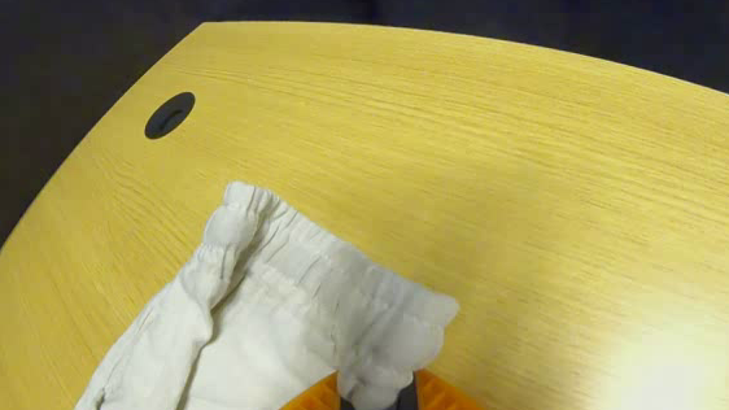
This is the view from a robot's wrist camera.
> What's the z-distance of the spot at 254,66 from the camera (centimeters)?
about 33cm
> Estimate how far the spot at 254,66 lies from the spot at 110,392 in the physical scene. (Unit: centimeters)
about 30cm
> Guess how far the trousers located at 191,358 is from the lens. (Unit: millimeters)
about 156mm
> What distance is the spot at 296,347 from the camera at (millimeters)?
about 146mm
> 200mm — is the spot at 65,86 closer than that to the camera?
no
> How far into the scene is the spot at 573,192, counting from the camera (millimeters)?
about 156mm
